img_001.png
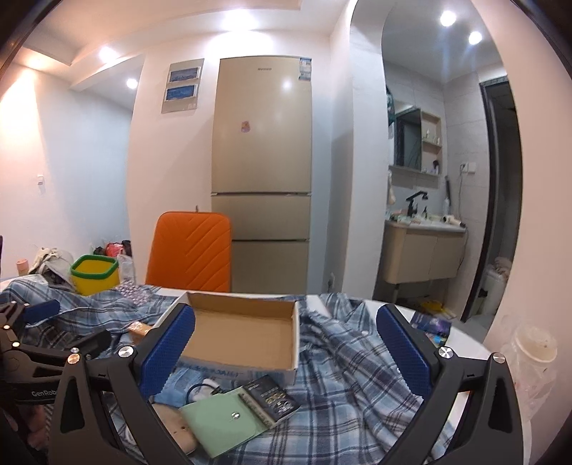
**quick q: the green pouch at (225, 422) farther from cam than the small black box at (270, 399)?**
Nope.

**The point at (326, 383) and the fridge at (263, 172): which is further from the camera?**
The fridge at (263, 172).

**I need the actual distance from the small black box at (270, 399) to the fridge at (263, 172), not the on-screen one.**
99.9 centimeters.

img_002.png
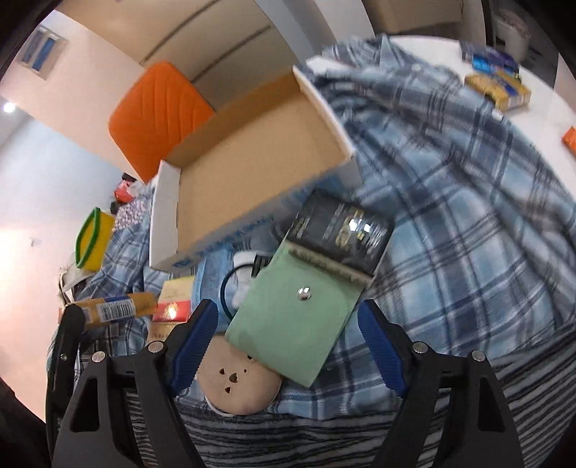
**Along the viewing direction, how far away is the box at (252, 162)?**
24.0 centimeters.

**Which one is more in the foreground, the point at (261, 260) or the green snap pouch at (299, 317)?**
The green snap pouch at (299, 317).

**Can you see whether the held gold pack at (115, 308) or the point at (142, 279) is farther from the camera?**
The point at (142, 279).

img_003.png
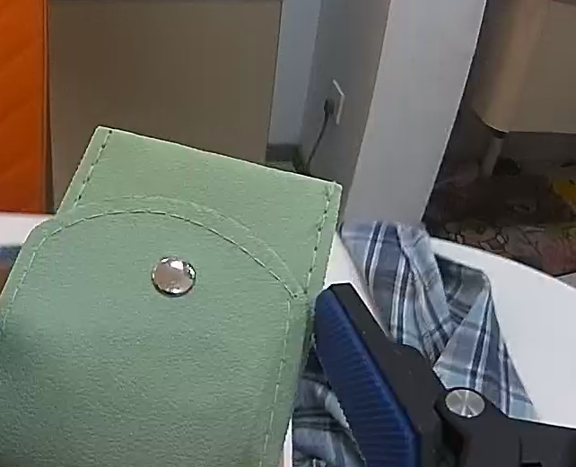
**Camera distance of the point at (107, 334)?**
11.4 centimeters.

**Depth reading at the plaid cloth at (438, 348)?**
34.4 centimeters.

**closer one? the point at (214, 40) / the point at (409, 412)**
The point at (409, 412).

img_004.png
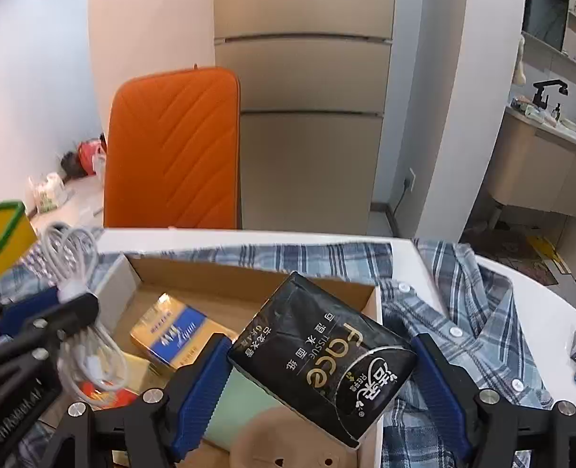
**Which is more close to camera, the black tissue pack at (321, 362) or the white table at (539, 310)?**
The black tissue pack.

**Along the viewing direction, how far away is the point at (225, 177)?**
47.3 centimeters.

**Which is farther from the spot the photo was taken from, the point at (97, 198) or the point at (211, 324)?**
The point at (97, 198).

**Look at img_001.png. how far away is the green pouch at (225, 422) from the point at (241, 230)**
98.6 centimeters.

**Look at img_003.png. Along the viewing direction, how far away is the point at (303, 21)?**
149.0 centimeters.

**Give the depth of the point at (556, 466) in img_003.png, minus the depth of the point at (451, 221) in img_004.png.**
-103.1 centimeters.

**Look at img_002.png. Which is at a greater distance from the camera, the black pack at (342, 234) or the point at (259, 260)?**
The point at (259, 260).

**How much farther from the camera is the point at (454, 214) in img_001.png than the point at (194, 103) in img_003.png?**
53.6 centimeters.

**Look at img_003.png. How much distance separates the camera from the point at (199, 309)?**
12.1 centimeters.

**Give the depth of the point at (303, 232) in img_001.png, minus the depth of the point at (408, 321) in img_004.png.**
93.6 centimeters.

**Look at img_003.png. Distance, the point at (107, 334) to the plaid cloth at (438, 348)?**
27.3 centimeters.

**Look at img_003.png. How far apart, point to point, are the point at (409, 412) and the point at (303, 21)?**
153.7 centimeters.

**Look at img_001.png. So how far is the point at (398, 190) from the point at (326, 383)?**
173.0 centimeters.

